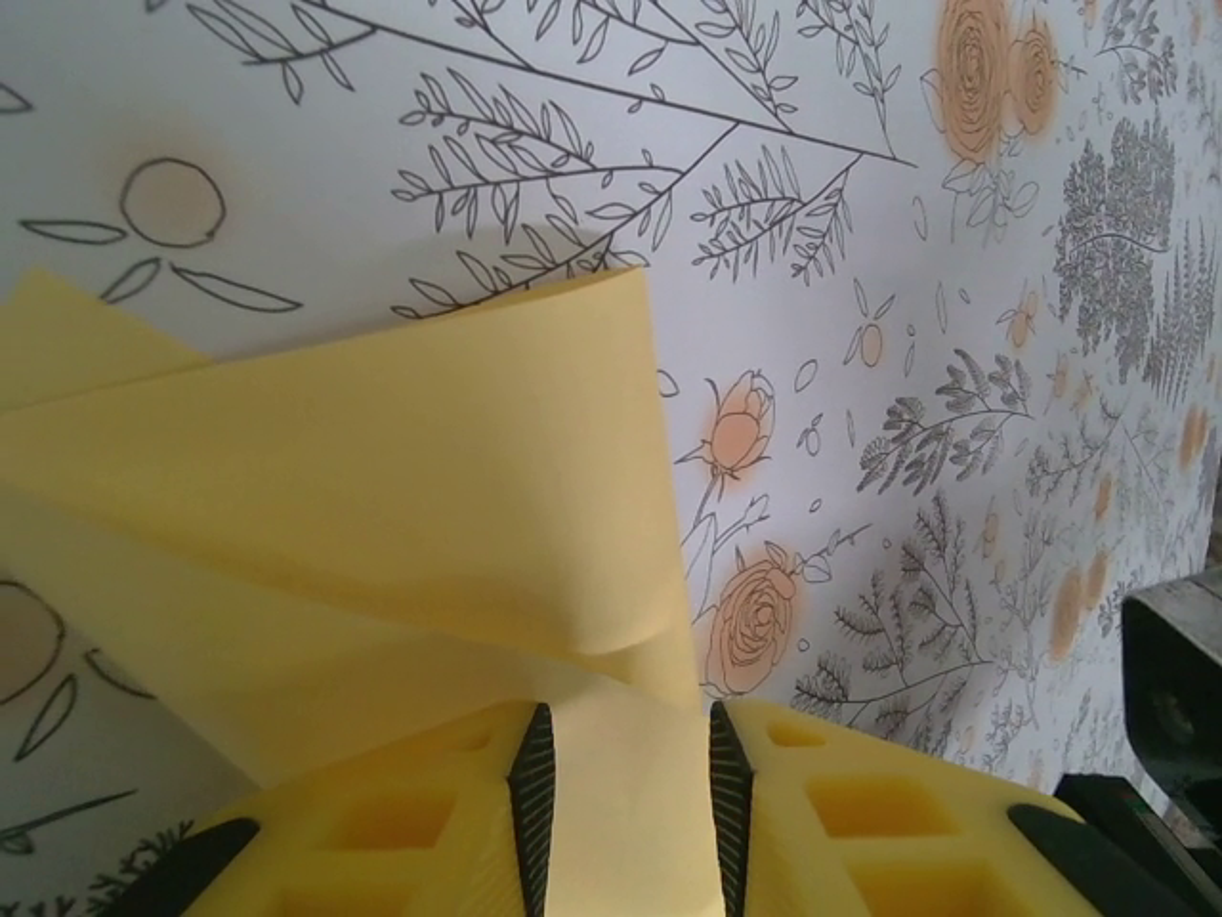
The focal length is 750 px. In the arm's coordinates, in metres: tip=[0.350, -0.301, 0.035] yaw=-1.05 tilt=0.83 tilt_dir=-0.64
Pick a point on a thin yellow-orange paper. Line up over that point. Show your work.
Thin yellow-orange paper: at (346, 545)
Spot straight below the gripper: (551, 692)
Gap right in the picture ≈ -0.028 m
Gap up in the picture ≈ 0.028 m
Picture right, in the arm's axes = (cos(yaw), sin(yaw)) = (cos(-1.05), sin(-1.05)) = (0.498, -0.867)
Picture up, in the arm's axes = (-sin(yaw), cos(yaw)) = (0.867, 0.498)
Move = gap right × picture right + gap up × picture up = -0.028 × (0.498, -0.867) + 0.028 × (0.867, 0.498) = (0.010, 0.038) m
Goal = tip + move = (0.350, -0.301) + (0.010, 0.038) = (0.360, -0.263) m
Distance to move = √(0.010² + 0.038²) = 0.039 m
Lined up before moving (within 0.02 m)? 0.039 ≥ 0.02, so no
